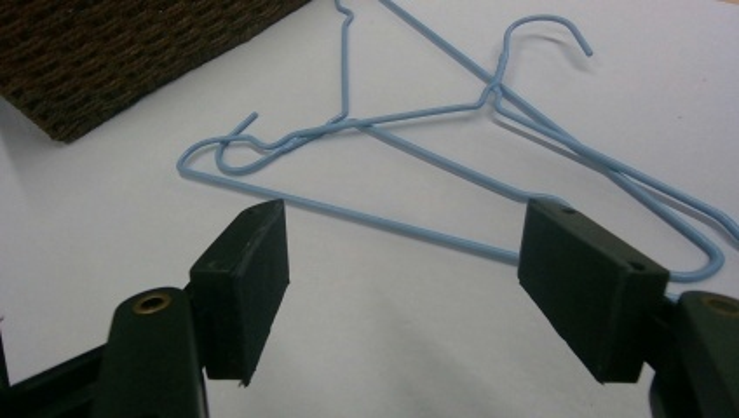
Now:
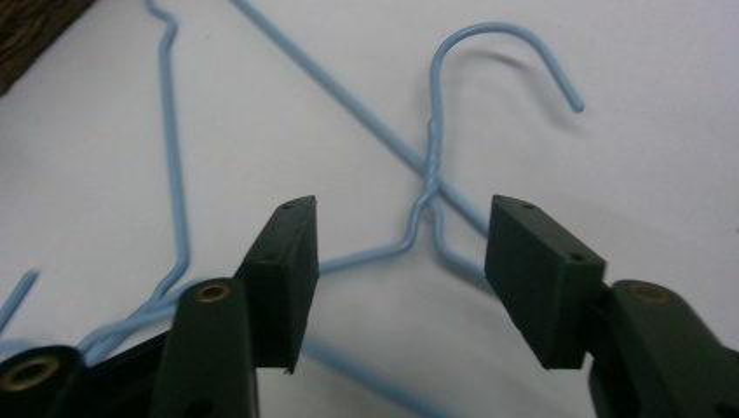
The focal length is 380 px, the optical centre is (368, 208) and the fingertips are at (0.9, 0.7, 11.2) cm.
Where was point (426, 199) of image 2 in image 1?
[491, 86]
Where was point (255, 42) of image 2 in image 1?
[399, 25]
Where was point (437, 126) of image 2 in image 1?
[505, 55]
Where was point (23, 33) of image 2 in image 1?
[268, 11]
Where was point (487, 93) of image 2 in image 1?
[537, 51]
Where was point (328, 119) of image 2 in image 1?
[439, 58]
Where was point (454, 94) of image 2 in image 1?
[516, 52]
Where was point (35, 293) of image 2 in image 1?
[256, 122]
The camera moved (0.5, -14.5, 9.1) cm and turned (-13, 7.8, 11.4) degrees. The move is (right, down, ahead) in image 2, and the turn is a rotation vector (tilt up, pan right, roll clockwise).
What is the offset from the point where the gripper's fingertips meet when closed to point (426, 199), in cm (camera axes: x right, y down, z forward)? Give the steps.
In image 1: (491, 86)
Lens distortion: small
Corrected for the turn = (491, 86) rotated by (13, -7.8, -11.4) degrees = (409, -32)
Parallax in y = -32 - 199 = -231 px
Pixels from centre = -32 - 208 = -240 px
Depth = (focal length × move down - pixels from centre × move ahead) / parallax = (380 × (-14.5) - (-240) × 9.1) / (-231) = (-5510 - (-2184)) / (-231) = -3326 / (-231) = 14.4 cm
Right of the camera = (x - centre x) × depth / focal length = (426 - 368) × 14.4 / 380 = 2.2 cm
Down from the camera = (y - centre y) × depth / focal length = (199 - 208) × 14.4 / 380 = -0.3 cm
From the fingertips = (right, down, depth) - fingertips = (2.2, -0.3, 14.4) - (0.9, 0.7, 11.2) = (1.3, -1.0, 3.2) cm
Between the fingers? no
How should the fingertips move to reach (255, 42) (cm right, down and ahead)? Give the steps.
In image 1: (399, 25)
Lens distortion: small
Corrected for the turn = (399, 25) rotated by (13, -7.8, -11.4) degrees = (296, -95)
Parallax in y = -95 - 42 = -137 px
Pixels from centre = -95 - 208 = -303 px
Depth = (focal length × move down - pixels from centre × move ahead) / parallax = (380 × (-14.5) - (-303) × 9.1) / (-137) = (-5510 - (-2757.3)) / (-137) = -2752.7 / (-137) = 20.1 cm
Right of the camera = (x - centre x) × depth / focal length = (255 - 368) × 20.1 / 380 = -6.0 cm
Down from the camera = (y - centre y) × depth / focal length = (42 - 208) × 20.1 / 380 = -8.8 cm
From the fingertips = (right, down, depth) - fingertips = (-6.0, -8.8, 20.1) - (0.9, 0.7, 11.2) = (-6.9, -9.5, 8.9) cm
Between the fingers? no
